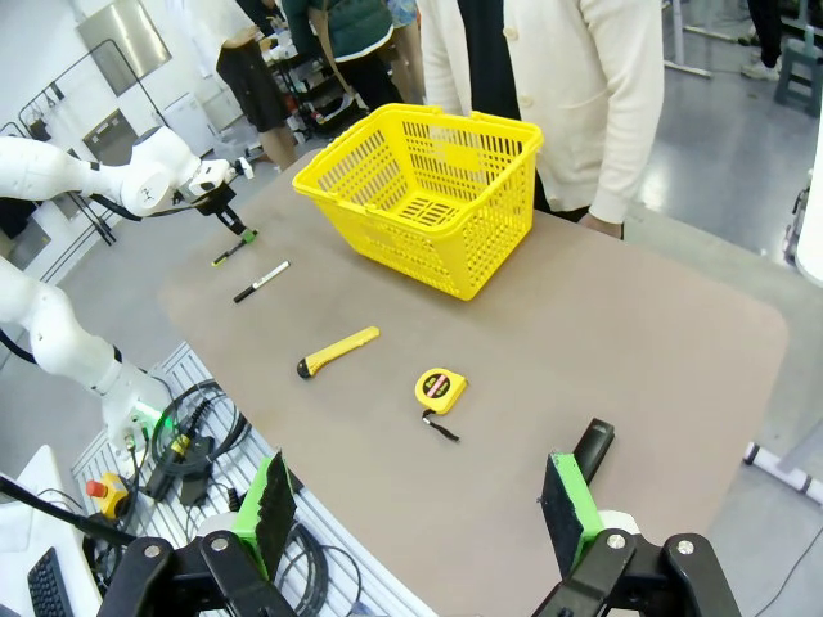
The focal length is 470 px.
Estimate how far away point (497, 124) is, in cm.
67.0
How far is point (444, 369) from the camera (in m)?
0.636
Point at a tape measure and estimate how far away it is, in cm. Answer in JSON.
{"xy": [439, 388], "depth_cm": 62.3}
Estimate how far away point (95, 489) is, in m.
0.785
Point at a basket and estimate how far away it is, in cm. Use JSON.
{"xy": [427, 189], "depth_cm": 90.6}
